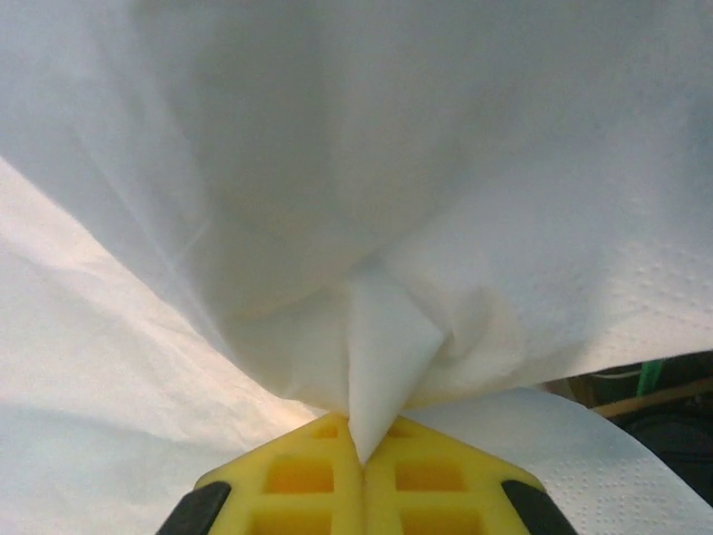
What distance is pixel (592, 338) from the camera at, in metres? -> 0.101
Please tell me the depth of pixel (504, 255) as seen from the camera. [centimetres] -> 9.9
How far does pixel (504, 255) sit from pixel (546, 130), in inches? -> 1.2
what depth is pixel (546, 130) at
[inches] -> 3.9
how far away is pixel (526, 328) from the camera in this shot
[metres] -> 0.100
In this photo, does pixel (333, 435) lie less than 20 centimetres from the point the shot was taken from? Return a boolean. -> True
